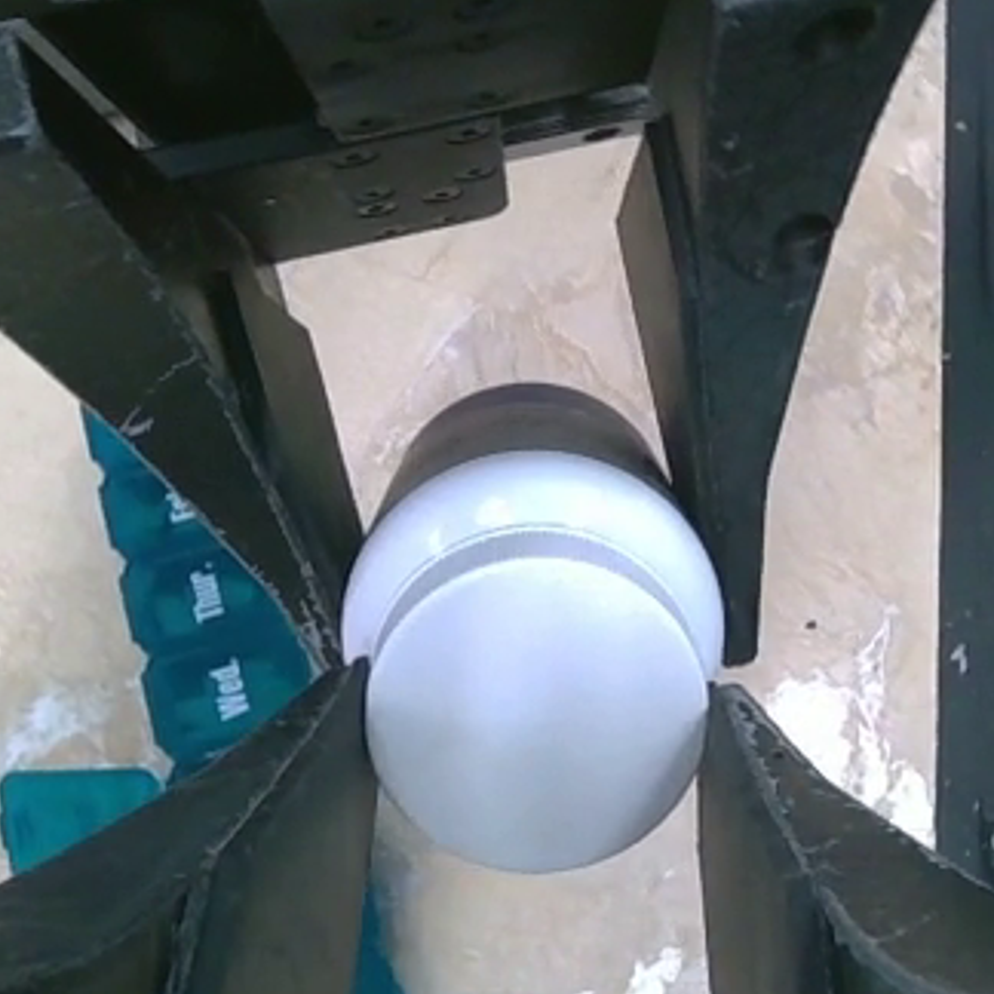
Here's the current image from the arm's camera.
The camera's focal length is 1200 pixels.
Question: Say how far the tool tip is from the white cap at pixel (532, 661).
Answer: 1.8 centimetres

